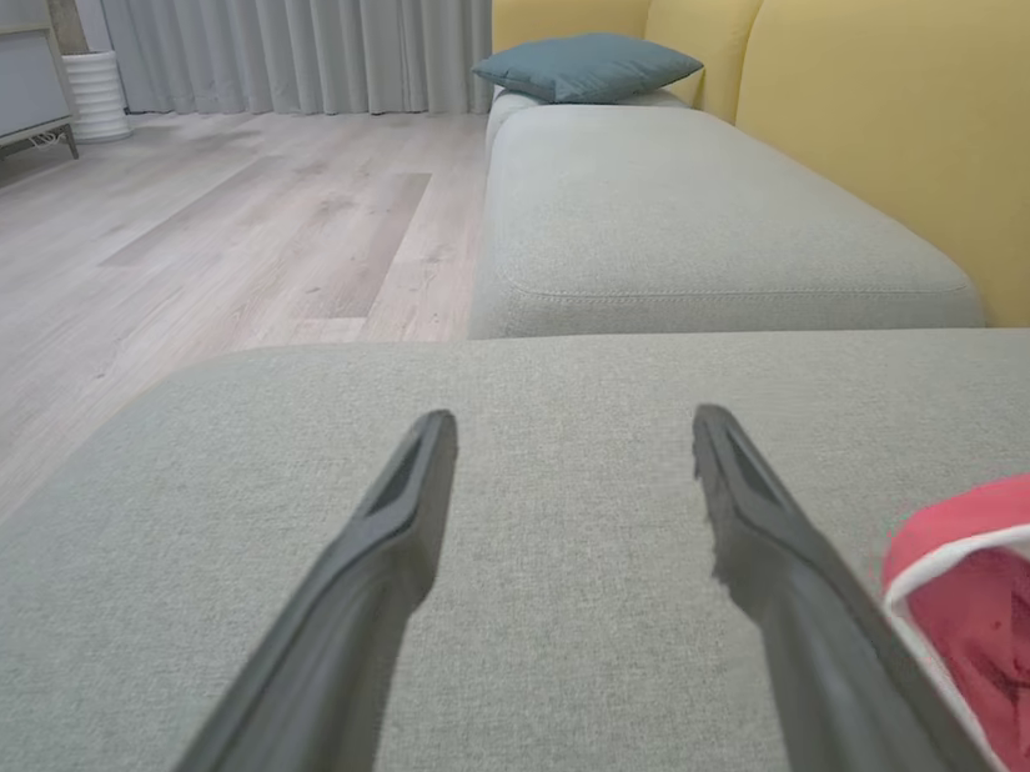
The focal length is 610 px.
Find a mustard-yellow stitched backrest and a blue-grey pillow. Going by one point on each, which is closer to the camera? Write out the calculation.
Mustard-yellow stitched backrest: pixel (1021, 108), depth ≈ 65.5 cm
Blue-grey pillow: pixel (583, 65), depth ≈ 156.8 cm
Compare the depths: 65.5 < 156.8
Closer: mustard-yellow stitched backrest
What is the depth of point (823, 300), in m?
0.63
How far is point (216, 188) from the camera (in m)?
2.08
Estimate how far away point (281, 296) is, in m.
1.35
